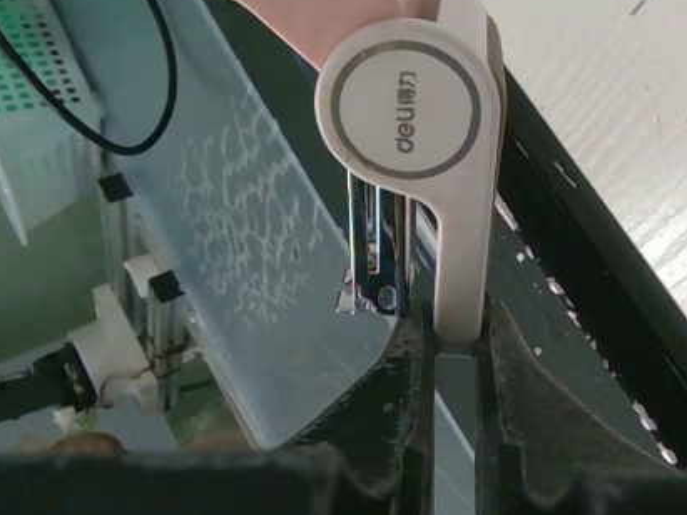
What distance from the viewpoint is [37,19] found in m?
0.737

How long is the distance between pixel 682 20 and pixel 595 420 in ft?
0.406

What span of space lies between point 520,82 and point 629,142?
0.045 metres

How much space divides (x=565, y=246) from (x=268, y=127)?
0.217 metres

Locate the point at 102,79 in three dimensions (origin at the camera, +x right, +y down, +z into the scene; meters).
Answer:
(-0.217, -0.165, 0.701)

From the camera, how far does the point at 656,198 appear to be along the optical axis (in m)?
0.192

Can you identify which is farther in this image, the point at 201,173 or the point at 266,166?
the point at 201,173

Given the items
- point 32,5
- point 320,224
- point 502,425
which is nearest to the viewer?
point 502,425

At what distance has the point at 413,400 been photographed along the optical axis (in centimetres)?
9.3

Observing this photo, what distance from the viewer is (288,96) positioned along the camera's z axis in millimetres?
370

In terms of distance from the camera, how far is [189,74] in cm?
48.8

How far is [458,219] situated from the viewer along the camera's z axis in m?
0.106

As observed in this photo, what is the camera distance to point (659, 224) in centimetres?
19.4

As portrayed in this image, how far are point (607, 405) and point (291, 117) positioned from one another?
218mm

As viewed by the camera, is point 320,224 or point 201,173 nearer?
point 320,224

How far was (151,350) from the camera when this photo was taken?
92.9cm

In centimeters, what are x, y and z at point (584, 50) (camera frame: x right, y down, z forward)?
(6.8, -5.9, 19.4)

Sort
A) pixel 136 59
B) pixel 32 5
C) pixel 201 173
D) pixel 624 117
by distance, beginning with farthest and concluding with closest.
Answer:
1. pixel 32 5
2. pixel 136 59
3. pixel 201 173
4. pixel 624 117

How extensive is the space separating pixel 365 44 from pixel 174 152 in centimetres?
51.9

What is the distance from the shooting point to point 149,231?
2.583ft

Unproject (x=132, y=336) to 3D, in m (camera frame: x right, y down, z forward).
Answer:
(-0.273, 0.104, 1.021)

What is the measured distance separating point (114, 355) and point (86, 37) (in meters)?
0.461

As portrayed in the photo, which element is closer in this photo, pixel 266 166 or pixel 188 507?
pixel 188 507
